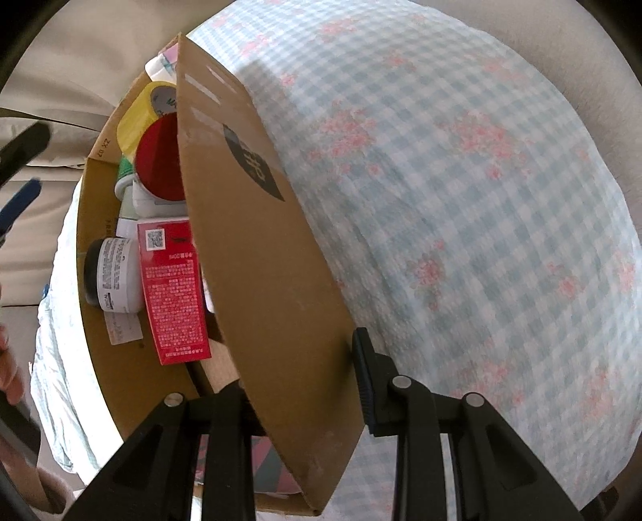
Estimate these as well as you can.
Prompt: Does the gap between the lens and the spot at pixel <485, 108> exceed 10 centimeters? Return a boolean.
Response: True

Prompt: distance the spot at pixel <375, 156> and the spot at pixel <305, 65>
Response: Roughly 29.6 centimeters.

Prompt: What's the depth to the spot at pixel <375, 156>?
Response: Roughly 32.3 centimeters.

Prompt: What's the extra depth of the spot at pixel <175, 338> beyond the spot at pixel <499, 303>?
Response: Roughly 7.7 centimeters.

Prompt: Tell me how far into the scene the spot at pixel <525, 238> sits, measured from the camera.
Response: Roughly 24.6 centimeters.

